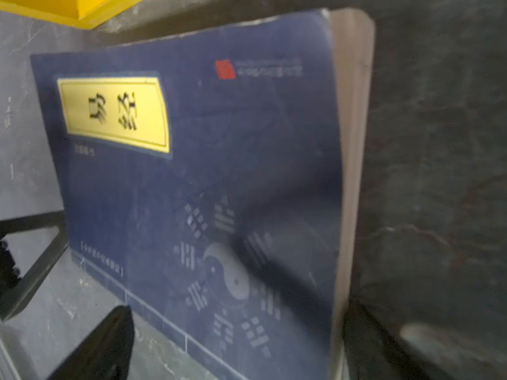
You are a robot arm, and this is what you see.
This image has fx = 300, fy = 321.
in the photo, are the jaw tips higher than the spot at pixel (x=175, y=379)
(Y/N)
Y.
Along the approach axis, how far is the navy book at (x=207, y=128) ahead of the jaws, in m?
~0.032 m.
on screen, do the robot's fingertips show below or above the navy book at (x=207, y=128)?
Below.
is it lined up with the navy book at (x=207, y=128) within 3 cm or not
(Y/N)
N.
